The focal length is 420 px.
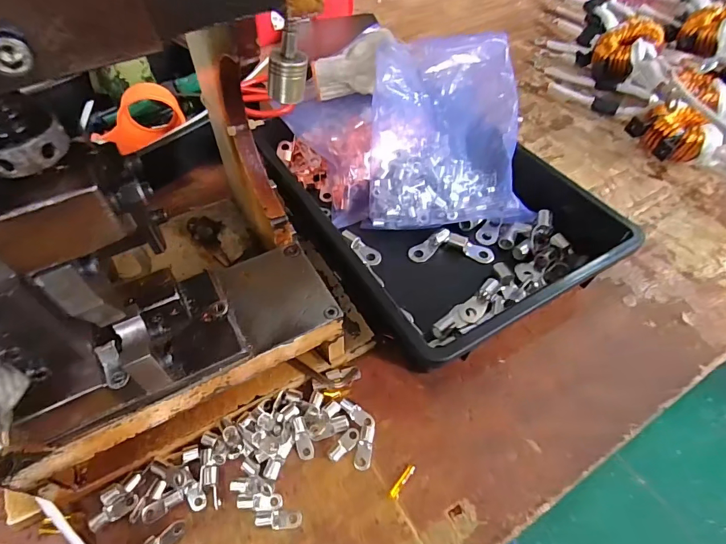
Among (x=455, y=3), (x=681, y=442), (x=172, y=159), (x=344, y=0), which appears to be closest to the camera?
(x=172, y=159)

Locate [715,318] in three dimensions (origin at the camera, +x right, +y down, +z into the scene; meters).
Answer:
(0.326, 0.044, 0.416)

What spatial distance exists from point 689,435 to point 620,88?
922mm

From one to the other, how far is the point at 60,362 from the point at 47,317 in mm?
28

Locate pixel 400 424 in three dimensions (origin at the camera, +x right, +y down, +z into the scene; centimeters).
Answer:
(2.9, 12.7, 34.9)

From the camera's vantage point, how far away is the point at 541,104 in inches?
24.81

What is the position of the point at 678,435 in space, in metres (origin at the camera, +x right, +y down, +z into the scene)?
(0.766, 0.400, 1.086)

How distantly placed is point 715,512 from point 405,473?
1.07m

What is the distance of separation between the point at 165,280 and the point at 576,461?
0.34 meters

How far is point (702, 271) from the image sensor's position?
17.67 inches

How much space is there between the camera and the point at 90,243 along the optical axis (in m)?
0.16

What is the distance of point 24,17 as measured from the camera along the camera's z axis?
0.11 meters

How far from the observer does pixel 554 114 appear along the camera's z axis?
0.61 meters

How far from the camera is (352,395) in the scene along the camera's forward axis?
361mm

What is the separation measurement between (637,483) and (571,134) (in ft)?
2.76

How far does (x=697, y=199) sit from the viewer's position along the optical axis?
512 millimetres

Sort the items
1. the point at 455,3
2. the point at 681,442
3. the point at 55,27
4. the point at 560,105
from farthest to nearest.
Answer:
the point at 681,442
the point at 455,3
the point at 560,105
the point at 55,27

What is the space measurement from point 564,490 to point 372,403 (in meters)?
0.16

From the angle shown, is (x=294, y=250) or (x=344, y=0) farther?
(x=344, y=0)

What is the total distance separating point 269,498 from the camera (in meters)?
0.31

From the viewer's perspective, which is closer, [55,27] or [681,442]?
[55,27]

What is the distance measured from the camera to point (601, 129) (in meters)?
0.60

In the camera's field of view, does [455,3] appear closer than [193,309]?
No
